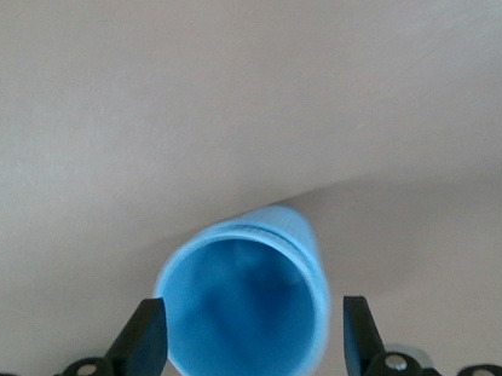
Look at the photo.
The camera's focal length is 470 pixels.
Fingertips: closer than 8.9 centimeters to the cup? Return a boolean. false
